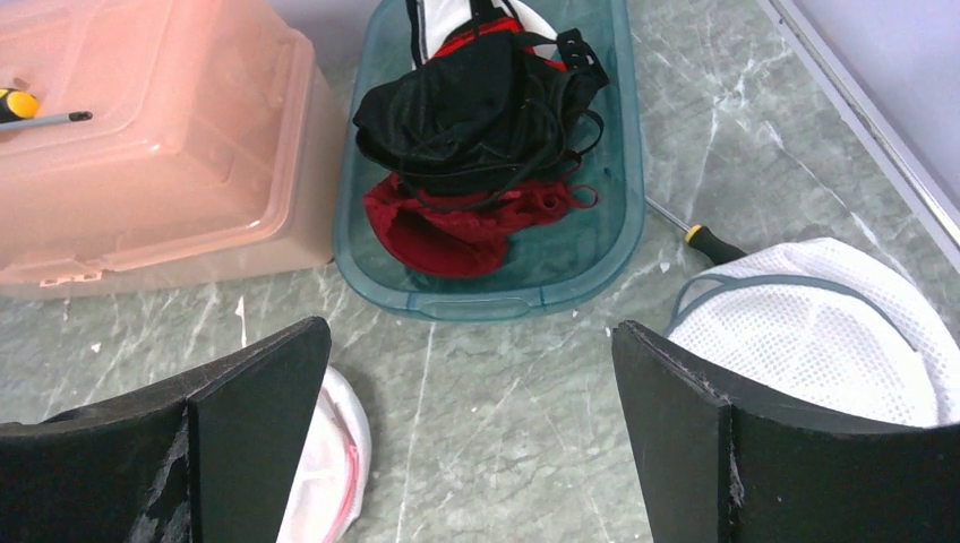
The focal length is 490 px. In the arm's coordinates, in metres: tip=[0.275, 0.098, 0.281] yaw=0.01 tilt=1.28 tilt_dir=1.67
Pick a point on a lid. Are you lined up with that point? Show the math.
Lid: pixel (188, 72)
Spot straight below the gripper: (575, 422)
Error right in the picture ~ -0.223 m
Error up in the picture ~ 0.210 m
Picture right, in the arm's axes = (cos(yaw), sin(yaw)) = (cos(0.01), sin(0.01)) = (1.000, 0.010)
Picture up, in the arm's axes = (-sin(yaw), cos(yaw)) = (-0.010, 1.000)
Move = error right * picture right + error up * picture up = -0.223 * (1.000, 0.010) + 0.210 * (-0.010, 1.000) = (-0.225, 0.208) m
New position = tip + move = (0.275, 0.098) + (-0.225, 0.208) = (0.050, 0.306) m
Distance to move = sqrt((-0.225)**2 + 0.208**2) = 0.306 m
Lined up (within 0.02 m)? 0.306 >= 0.02, so no
